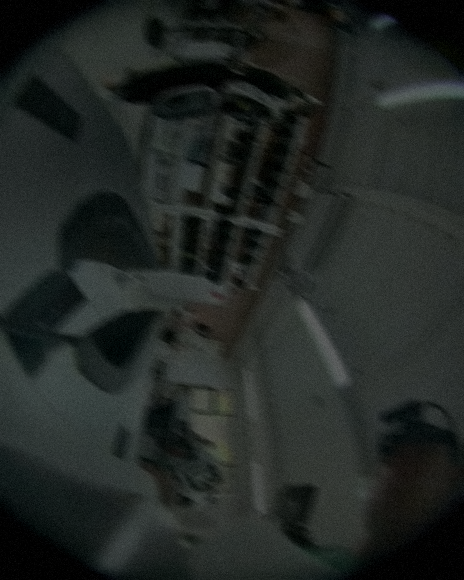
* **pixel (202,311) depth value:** 365 cm
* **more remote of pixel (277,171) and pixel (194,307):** Pixel (194,307)
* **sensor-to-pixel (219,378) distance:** 431 cm
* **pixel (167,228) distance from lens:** 208 cm
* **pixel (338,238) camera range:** 174 cm
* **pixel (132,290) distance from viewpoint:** 202 cm
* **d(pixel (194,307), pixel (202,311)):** 25 cm
